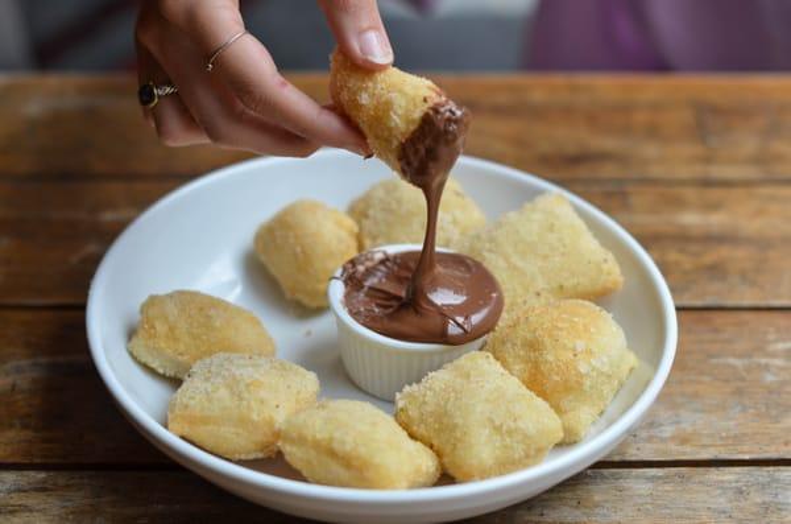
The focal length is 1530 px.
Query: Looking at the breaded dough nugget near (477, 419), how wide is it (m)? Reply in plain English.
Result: The real-world width of the breaded dough nugget near (477, 419) is close to 0.061 meters.
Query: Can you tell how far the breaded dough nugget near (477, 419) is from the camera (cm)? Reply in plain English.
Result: In this image, the depth of the breaded dough nugget near (477, 419) is roughly 56.0 centimeters.
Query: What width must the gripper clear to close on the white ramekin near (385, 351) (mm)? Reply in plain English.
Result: Width-wise, the white ramekin near (385, 351) comes in at 67 millimeters.
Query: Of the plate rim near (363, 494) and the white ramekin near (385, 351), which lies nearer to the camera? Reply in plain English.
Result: Out of the plate rim near (363, 494) and the white ramekin near (385, 351), closest to the camera is the plate rim.
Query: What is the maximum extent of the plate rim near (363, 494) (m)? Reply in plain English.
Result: The length of the plate rim near (363, 494) is about 0.206 meters.
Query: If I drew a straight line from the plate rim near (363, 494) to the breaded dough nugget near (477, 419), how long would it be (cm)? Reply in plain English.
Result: The actual distance between the plate rim near (363, 494) and the breaded dough nugget near (477, 419) is close to 5.7 centimeters.
